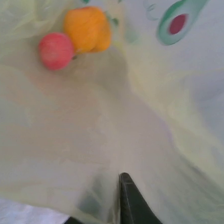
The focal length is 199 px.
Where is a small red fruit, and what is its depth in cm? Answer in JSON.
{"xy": [56, 50], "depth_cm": 22.8}
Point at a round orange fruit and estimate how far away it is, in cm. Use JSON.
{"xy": [87, 29], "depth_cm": 25.0}
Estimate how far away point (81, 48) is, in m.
0.261
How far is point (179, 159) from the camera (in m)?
0.363
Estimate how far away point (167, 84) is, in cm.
38.2
